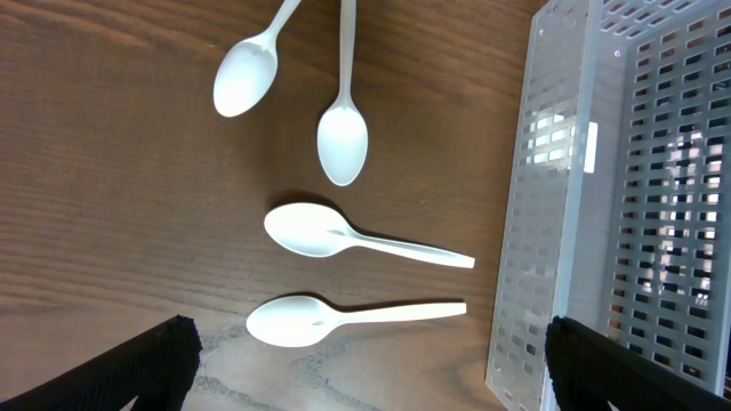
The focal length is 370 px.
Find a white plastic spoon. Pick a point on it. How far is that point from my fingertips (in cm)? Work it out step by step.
Where the fingertips would meet: pixel (364, 337), depth ≈ 9.5 cm
White plastic spoon: pixel (247, 70), depth ≈ 26.2 cm
Forward = object depth - fingertip depth = 26.2 - 9.5 = 16.7 cm
Right of the fingertips ≈ -8.5 cm
Down from the fingertips ≈ -13.0 cm
Total distance = sqrt(forward^2 + right^2 + down^2) = sqrt(16.7^2 + (-8.5)^2 + (-13.0)^2) = 22.8 cm
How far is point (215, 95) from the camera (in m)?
0.26
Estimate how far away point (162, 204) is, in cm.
25.6
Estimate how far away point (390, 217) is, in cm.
29.0
